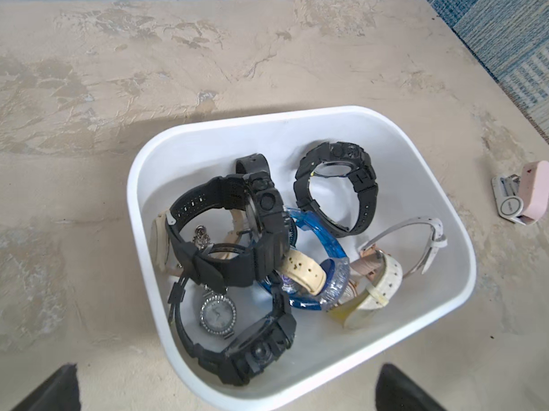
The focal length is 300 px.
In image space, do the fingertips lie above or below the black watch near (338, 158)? below
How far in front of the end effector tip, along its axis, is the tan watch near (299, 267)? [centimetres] 9.1 cm
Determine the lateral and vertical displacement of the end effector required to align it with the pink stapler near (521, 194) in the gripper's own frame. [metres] 0.329 m to the right, 0.054 m down
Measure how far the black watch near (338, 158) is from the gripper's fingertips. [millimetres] 203 mm
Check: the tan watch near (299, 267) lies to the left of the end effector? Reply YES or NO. NO
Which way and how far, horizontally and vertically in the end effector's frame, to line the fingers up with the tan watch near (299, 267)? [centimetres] 4.4 cm to the right, 3.0 cm down
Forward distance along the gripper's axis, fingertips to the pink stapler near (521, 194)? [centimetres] 24.5 cm
